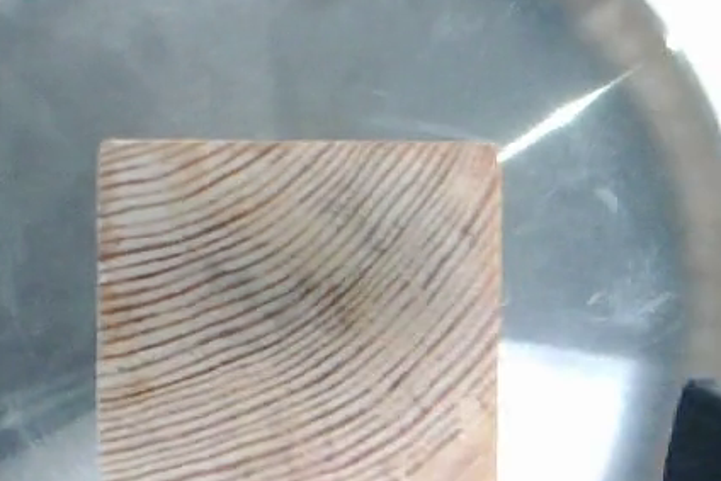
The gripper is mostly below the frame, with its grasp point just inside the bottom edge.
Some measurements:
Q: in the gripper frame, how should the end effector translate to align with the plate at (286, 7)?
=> Just 0.8 cm left and 5.4 cm up.
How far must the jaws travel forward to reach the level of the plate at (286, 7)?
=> About 14.2 cm, forward only.
